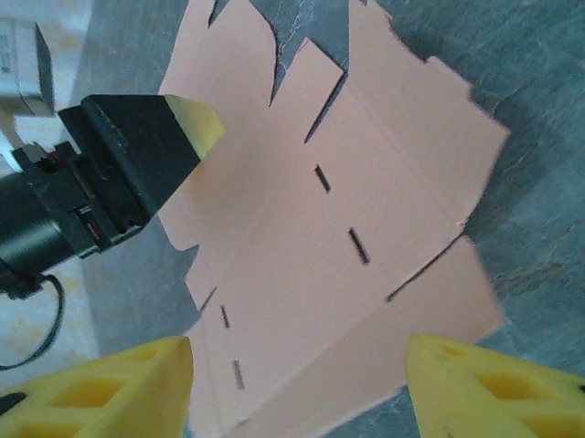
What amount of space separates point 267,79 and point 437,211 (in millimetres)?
137

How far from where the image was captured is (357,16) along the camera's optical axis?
0.173 m

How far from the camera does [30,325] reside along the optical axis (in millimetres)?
594

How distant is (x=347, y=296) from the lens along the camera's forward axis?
0.193m

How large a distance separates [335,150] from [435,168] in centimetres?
5.7

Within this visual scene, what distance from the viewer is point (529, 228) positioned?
128mm

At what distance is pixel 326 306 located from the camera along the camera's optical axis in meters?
0.205

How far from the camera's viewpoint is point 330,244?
0.653ft

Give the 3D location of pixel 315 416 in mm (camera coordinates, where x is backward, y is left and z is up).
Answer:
(-219, -12, -124)

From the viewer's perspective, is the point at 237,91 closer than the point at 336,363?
No

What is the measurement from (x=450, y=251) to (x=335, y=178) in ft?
0.229

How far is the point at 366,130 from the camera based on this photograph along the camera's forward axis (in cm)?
17.5

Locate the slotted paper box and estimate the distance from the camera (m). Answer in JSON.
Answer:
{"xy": [347, 210], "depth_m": 0.188}

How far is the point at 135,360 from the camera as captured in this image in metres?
0.076

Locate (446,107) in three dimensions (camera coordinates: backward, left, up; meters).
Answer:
(-0.146, -0.062, 0.045)

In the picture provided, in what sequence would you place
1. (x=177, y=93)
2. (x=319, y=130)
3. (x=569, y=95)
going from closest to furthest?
(x=569, y=95) < (x=319, y=130) < (x=177, y=93)

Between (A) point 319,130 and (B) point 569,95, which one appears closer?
(B) point 569,95

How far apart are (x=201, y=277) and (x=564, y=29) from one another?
0.284 meters
